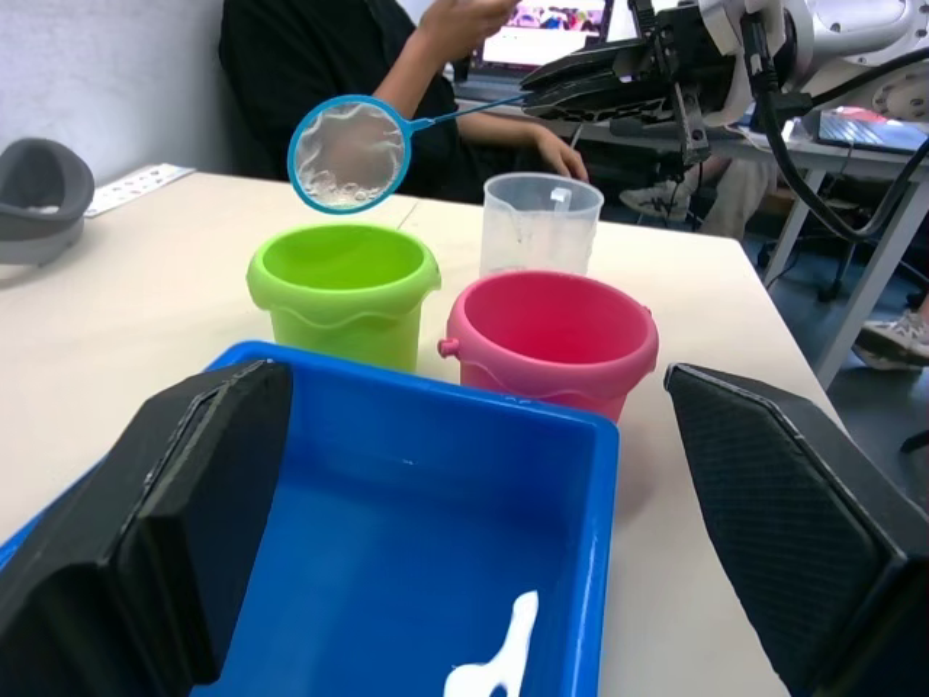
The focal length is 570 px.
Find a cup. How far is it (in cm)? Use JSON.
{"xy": [369, 296], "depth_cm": 32.7}
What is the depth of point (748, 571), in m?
0.074
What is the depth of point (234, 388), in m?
0.074
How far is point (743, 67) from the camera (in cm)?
27.9
